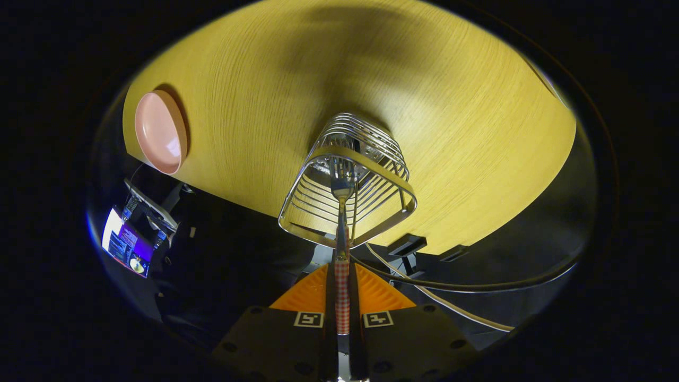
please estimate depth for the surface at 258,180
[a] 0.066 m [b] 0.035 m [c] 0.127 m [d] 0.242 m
d
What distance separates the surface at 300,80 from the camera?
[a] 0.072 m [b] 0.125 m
b
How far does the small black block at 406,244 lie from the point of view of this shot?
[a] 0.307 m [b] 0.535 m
a
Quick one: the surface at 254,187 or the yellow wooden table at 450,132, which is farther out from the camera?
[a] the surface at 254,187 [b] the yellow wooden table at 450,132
a
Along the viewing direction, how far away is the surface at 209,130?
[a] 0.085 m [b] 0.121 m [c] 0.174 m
c
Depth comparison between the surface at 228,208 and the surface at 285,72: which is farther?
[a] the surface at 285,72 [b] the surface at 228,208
b
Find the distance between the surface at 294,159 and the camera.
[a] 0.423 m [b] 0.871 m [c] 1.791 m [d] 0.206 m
d
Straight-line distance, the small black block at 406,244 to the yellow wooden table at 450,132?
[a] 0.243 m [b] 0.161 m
a
